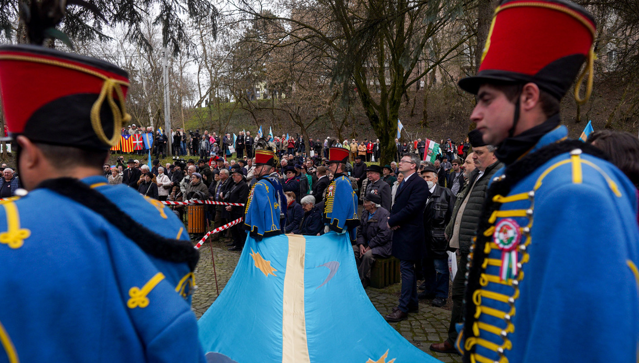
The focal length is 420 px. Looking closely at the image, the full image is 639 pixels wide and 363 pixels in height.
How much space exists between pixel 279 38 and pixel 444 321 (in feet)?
30.5

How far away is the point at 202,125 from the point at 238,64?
30730mm

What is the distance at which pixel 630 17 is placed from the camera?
764 centimetres

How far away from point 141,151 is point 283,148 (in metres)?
8.46

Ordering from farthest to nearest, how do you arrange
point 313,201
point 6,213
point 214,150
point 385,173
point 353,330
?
point 214,150, point 385,173, point 313,201, point 353,330, point 6,213

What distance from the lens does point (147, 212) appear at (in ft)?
4.70

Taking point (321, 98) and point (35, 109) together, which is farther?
point (321, 98)

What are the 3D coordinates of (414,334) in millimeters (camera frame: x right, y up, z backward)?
(1140, -1838, -5047)

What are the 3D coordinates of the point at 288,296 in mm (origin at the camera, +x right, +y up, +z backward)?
(-375, -1375, -5029)

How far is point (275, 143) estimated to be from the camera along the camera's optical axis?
25.3 meters

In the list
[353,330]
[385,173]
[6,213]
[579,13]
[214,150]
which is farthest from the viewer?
[214,150]

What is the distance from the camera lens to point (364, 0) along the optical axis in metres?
15.3

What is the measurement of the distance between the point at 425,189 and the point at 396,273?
196cm

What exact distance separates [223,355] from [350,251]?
2.78 m

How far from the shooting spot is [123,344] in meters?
1.23

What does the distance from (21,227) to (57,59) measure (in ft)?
1.69

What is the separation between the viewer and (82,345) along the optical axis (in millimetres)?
1164

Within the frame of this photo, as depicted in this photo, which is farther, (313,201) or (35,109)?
(313,201)

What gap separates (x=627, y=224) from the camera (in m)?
1.20

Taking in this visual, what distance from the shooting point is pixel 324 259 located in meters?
5.96

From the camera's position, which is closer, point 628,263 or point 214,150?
point 628,263

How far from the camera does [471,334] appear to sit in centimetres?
157

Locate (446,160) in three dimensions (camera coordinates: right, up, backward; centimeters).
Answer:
(580, 98, -1925)
